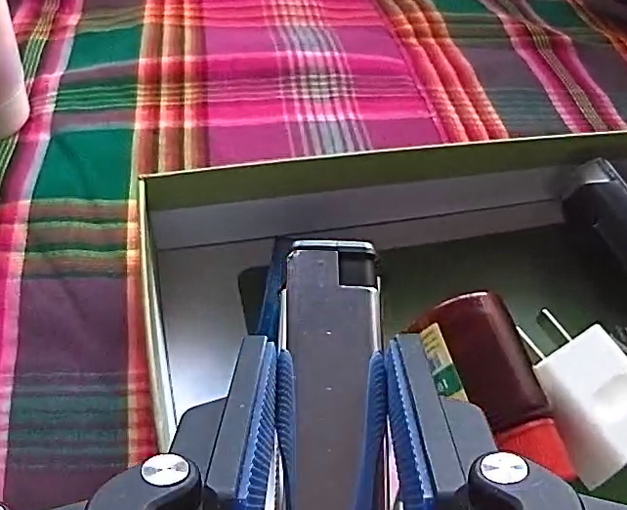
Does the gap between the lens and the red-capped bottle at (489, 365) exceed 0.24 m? no
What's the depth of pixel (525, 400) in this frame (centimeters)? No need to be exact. 14
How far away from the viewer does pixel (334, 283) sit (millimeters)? 134
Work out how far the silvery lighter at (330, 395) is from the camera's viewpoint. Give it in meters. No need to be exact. 0.12
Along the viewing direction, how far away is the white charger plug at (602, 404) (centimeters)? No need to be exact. 15
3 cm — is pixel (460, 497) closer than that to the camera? no
